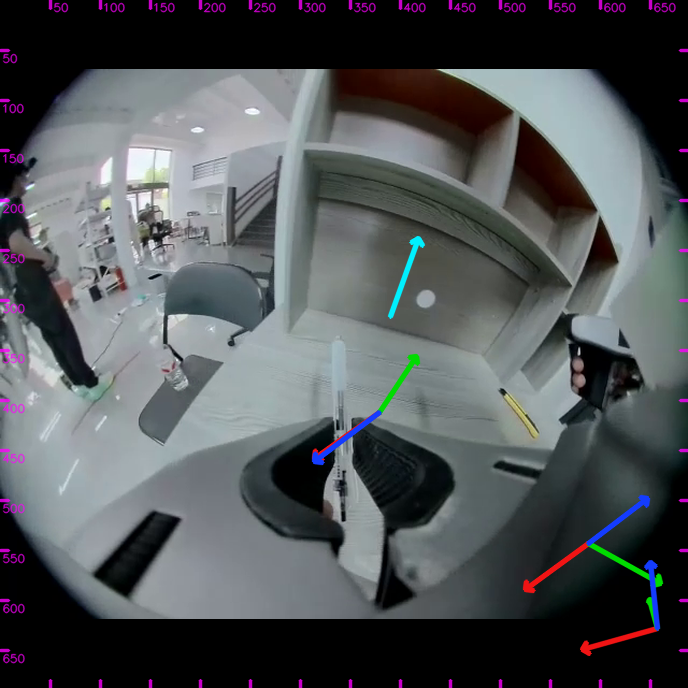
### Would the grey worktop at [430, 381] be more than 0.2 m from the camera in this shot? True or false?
True.

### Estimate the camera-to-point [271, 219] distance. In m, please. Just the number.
3.170

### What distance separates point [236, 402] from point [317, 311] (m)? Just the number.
0.306

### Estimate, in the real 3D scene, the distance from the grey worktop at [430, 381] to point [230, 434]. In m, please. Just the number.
0.366

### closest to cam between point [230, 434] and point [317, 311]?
point [230, 434]

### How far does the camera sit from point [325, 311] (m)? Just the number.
0.448

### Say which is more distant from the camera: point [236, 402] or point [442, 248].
point [442, 248]

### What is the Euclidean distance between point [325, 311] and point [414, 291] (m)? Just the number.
0.246

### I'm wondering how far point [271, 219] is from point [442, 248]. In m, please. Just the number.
4.404

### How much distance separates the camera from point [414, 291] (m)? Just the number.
0.385

